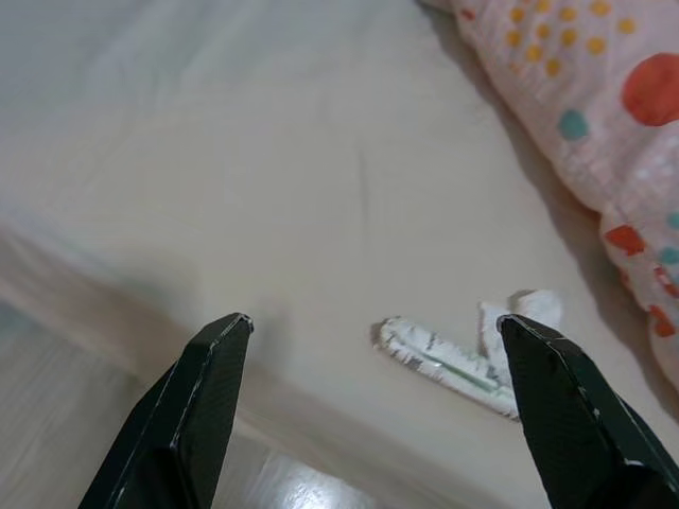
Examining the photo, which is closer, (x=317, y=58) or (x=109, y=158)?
(x=109, y=158)

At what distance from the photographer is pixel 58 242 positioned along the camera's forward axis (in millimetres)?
297

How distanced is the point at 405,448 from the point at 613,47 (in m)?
0.35

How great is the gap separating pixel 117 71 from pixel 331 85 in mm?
178

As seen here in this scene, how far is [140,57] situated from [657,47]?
0.41 metres

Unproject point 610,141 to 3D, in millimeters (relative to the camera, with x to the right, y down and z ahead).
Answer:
(214, -90, 347)

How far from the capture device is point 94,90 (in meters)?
0.34

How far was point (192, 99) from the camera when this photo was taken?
0.36 m

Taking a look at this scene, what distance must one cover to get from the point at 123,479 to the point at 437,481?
292 millimetres

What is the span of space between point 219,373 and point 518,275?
0.31 metres

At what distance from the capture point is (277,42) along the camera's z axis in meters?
0.40

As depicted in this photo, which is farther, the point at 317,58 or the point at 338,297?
the point at 317,58

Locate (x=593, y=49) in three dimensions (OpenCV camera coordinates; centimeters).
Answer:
(20.2, -16.5, 35.1)

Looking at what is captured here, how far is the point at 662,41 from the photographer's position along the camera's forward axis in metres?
0.33

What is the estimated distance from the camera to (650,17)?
13.17 inches

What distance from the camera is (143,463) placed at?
0.06 metres

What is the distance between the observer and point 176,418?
0.07 meters

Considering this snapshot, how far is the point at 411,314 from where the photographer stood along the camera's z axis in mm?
317

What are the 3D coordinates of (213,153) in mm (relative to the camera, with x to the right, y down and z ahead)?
(-102, -79, 341)

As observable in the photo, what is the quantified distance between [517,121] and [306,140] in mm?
210

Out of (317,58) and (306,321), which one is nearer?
(306,321)
